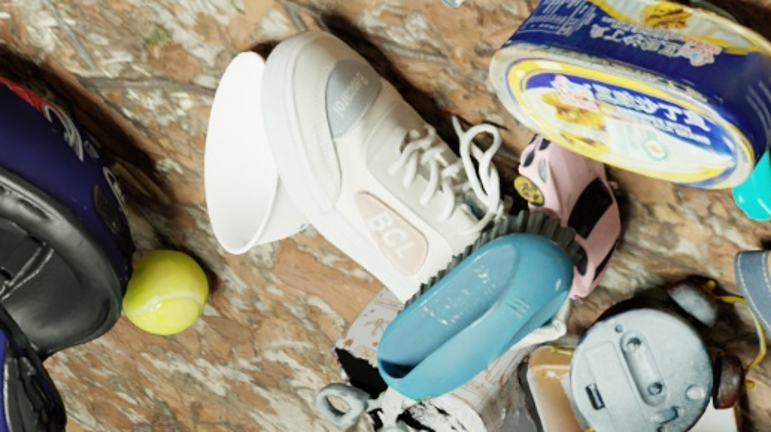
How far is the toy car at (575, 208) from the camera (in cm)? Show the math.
Edge pixels: (534, 136), (602, 272)
True span parallel to the image plane ≈ 8.4 cm
Span in pixels = √((602 - 534)² + (272 - 136)²) = 152 px
Focal length ≈ 1370 px
Depth = focal length · true span / span in pixels = 1370 · 8.4 / 152 = 75.7 cm
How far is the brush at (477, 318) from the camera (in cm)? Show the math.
Edge pixels: (391, 389), (569, 230)
True span parallel to the image plane ≈ 12.7 cm
Span in pixels = √((569 - 391)² + (389 - 230)²) = 239 px
Depth = focal length · true span / span in pixels = 1370 · 12.7 / 239 = 72.8 cm
